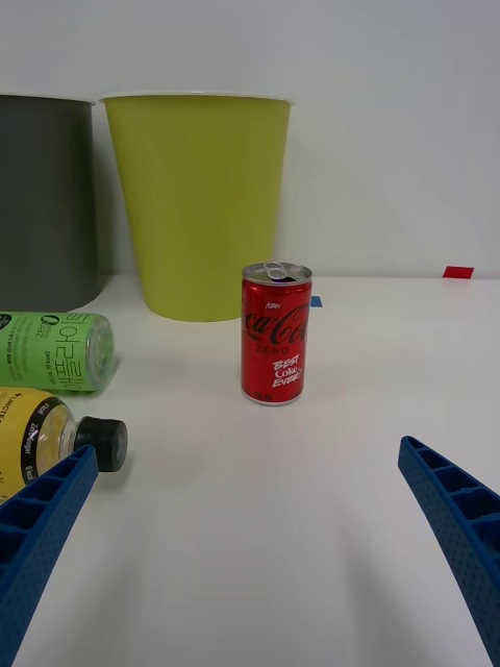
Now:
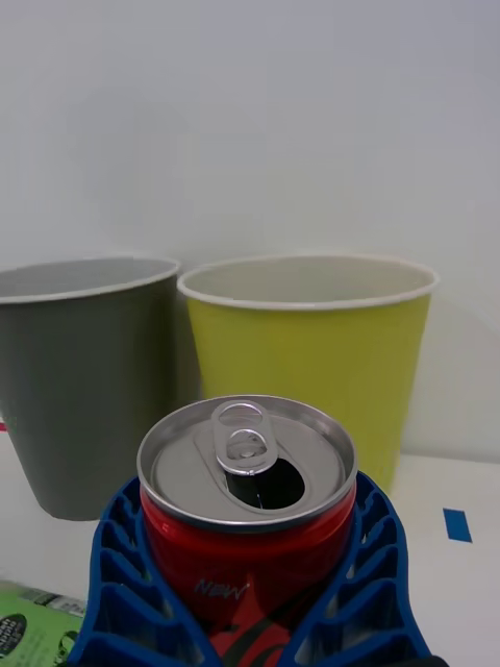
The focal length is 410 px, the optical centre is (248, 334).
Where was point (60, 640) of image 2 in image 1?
[41, 318]
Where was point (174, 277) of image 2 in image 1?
[91, 109]
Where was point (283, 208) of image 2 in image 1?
[180, 61]
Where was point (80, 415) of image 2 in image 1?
[20, 212]
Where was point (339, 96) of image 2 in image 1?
out of view
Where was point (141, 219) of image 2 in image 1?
[51, 63]
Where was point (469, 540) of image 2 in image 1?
[321, 307]
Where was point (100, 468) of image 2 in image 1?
[38, 267]
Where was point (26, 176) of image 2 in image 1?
out of view
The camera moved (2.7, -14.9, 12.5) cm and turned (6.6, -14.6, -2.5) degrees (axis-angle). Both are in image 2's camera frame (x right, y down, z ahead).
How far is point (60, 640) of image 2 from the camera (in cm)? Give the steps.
Match in image 1: (41, 318)
Lens distortion: small
Without the rotation = (41, 318) rotated by (-6.6, 14.6, 2.5) degrees = (159, 359)
Parallax in y = 359 − 640 = -281 px
Pixels from centre = 359 − 334 = 25 px
Depth = (focal length × move down − pixels from centre × move ahead) ÷ parallax = (410 × (-14.9) − 25 × 12.5) ÷ (-281) = (-6109 − 312.5) ÷ (-281) = -6421.5 ÷ (-281) = 22.9 cm
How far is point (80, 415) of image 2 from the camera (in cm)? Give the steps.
Match in image 1: (20, 212)
Lens distortion: small
Without the rotation = (20, 212) rotated by (-6.6, 14.6, 2.5) degrees = (150, 265)
Parallax in y = 265 − 415 = -150 px
Pixels from centre = 265 − 334 = -69 px
Depth = (focal length × move down − pixels from centre × move ahead) ÷ parallax = (410 × (-14.9) − (-69) × 12.5) ÷ (-150) = (-6109 − (-862.5)) ÷ (-150) = -5246.5 ÷ (-150) = 35.0 cm
